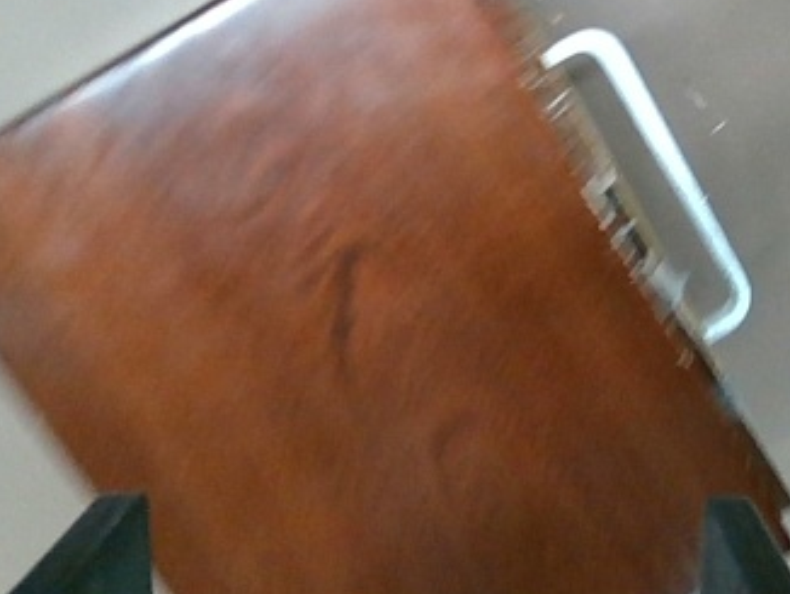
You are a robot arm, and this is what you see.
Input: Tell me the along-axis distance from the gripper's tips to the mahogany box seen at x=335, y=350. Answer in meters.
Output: 0.23
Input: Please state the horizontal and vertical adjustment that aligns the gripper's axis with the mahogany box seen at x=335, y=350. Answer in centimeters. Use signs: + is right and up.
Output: (-5, -4)
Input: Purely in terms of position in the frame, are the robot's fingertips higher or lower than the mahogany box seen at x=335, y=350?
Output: lower
